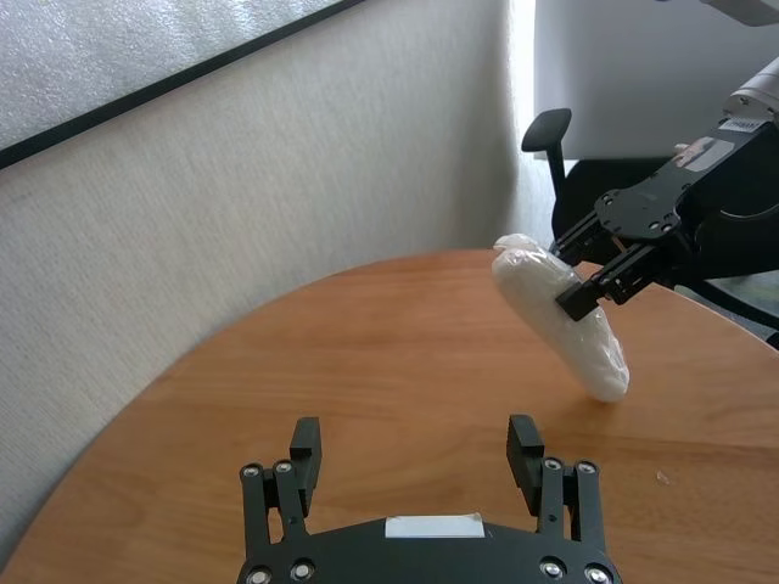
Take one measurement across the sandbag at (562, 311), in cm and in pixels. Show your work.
True span ~ 13.4 cm
Edge pixels: (498, 240), (628, 384)
Span in the image = sqrt((628 - 498)**2 + (384 - 240)**2) = 194 px
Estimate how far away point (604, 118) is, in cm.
112.6
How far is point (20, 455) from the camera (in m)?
0.403
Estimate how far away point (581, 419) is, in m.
0.333
